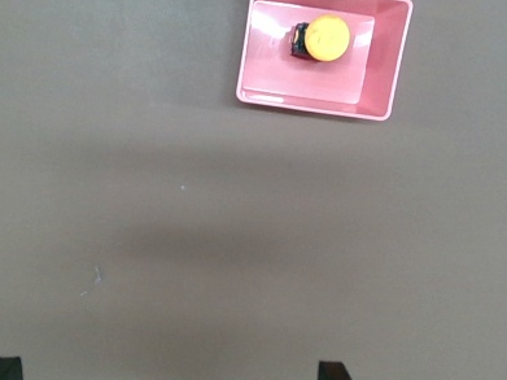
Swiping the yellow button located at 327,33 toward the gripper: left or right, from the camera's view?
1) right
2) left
2
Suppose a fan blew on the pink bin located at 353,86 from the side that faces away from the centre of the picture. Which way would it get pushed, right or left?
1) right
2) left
2
